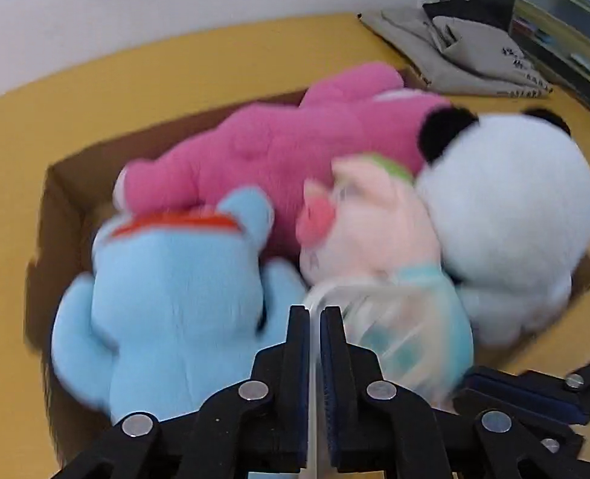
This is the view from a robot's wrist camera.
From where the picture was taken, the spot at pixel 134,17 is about 24.4 inches away.
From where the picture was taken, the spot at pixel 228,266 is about 8.8 inches away.
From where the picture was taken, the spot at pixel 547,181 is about 7.8 inches away.
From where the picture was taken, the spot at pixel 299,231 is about 9.7 inches away.
